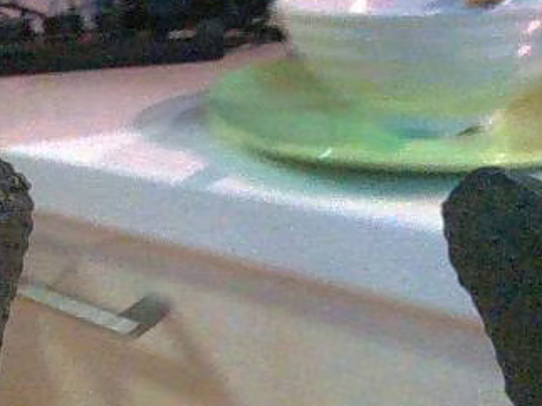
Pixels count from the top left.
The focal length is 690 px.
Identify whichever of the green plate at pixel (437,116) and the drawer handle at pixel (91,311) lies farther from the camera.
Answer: The drawer handle
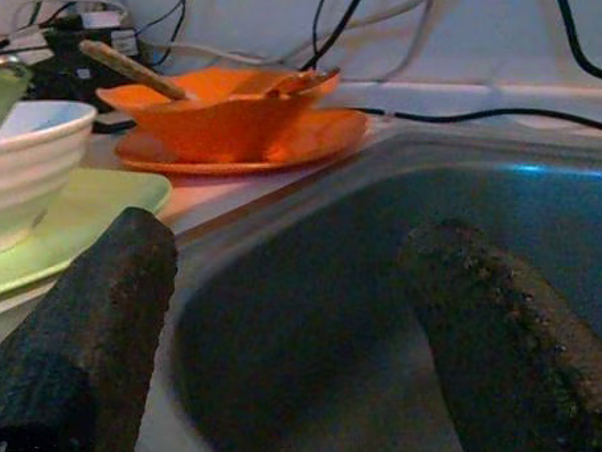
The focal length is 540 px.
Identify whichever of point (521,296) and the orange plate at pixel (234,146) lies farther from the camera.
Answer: The orange plate at pixel (234,146)
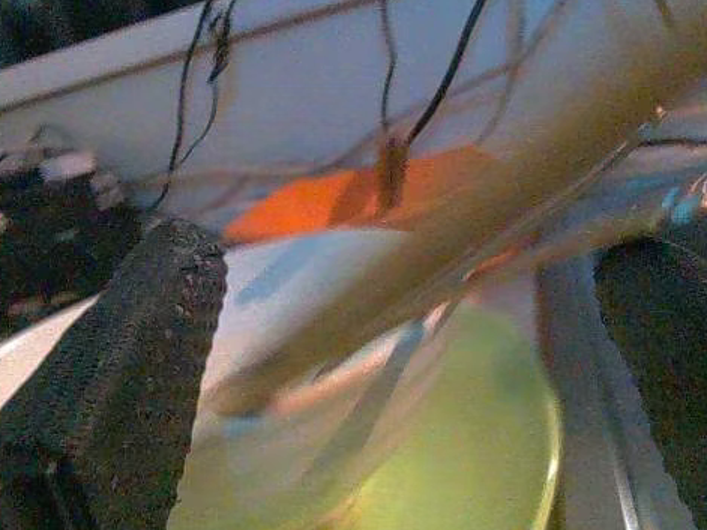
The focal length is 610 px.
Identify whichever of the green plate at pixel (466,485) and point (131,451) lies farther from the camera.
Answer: The green plate at pixel (466,485)
